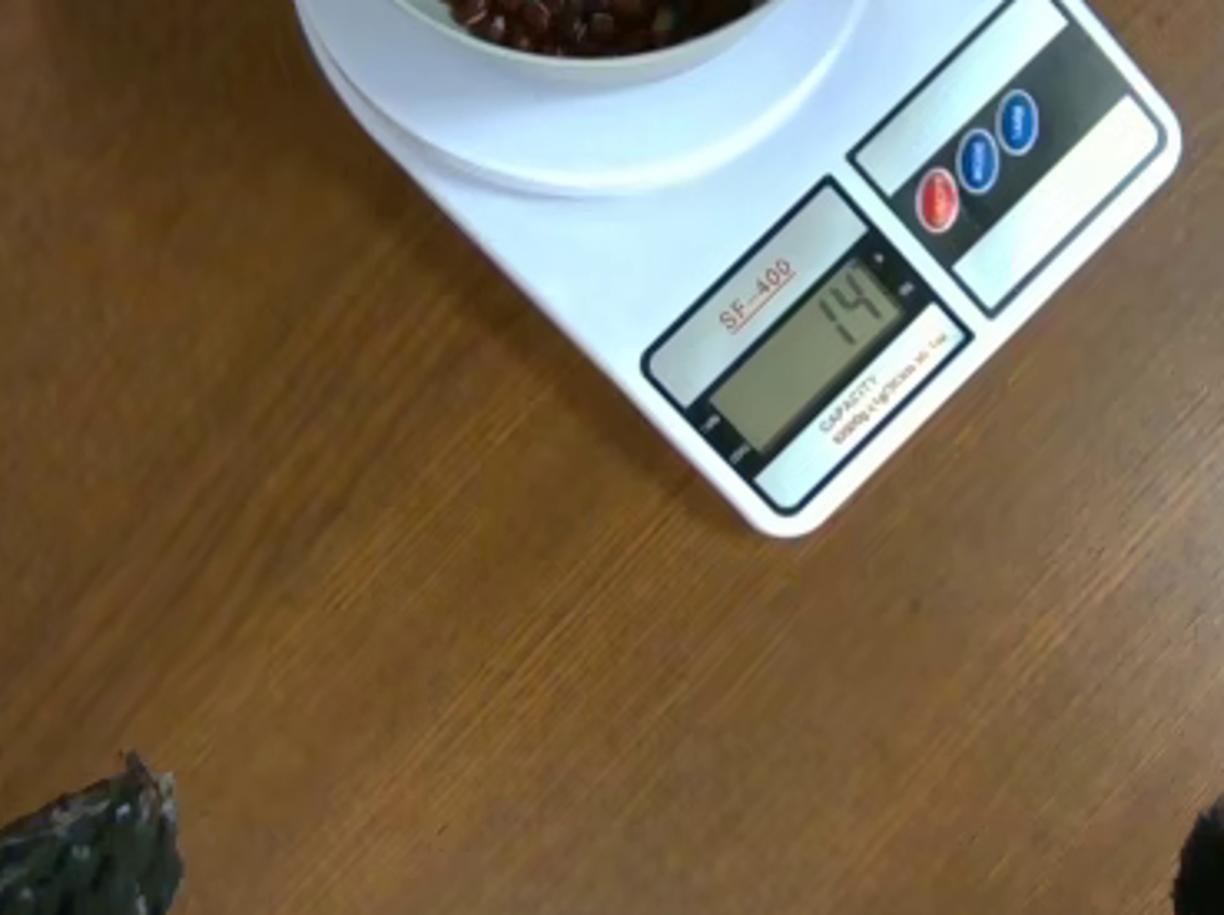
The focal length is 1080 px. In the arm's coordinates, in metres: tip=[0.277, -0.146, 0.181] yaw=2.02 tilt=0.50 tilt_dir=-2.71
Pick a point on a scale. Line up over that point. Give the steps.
Scale: pixel (794, 220)
Going straight down, the gripper lands at: (681, 627)
Error right in the picture ≈ 0.028 m
Error up in the picture ≈ 0.104 m
Picture right, in the arm's axes = (cos(yaw), sin(yaw)) = (cos(2.02), sin(2.02)) = (-0.434, 0.901)
Picture up, in the arm's axes = (-sin(yaw), cos(yaw)) = (-0.901, -0.434)
Move = error right · picture right + error up · picture up = 0.028 · (-0.434, 0.901) + 0.104 · (-0.901, -0.434) = (-0.106, -0.020) m
Goal = tip + move = (0.277, -0.146) + (-0.106, -0.020) = (0.171, -0.166) m
Length of the move = √((-0.106)² + (-0.020)²) = 0.108 m
Lined up before the move (within 0.02 m)? 0.108 ≥ 0.02, so no
